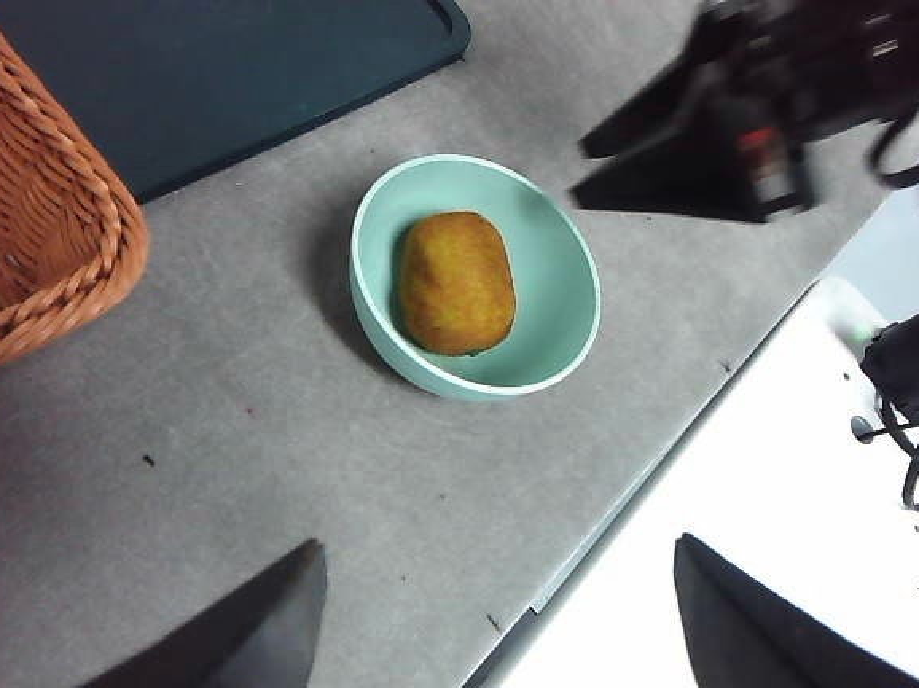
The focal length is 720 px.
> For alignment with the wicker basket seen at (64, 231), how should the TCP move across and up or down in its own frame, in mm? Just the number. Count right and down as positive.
(-158, -31)
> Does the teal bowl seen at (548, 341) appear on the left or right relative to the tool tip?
right
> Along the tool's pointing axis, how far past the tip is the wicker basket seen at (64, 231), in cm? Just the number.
16
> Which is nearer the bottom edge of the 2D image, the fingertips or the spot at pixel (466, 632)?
the spot at pixel (466, 632)
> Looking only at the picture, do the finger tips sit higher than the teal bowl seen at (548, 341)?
no
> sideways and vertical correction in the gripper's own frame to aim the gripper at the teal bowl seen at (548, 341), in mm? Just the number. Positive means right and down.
(21, 33)
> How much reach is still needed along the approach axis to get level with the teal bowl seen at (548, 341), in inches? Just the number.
9
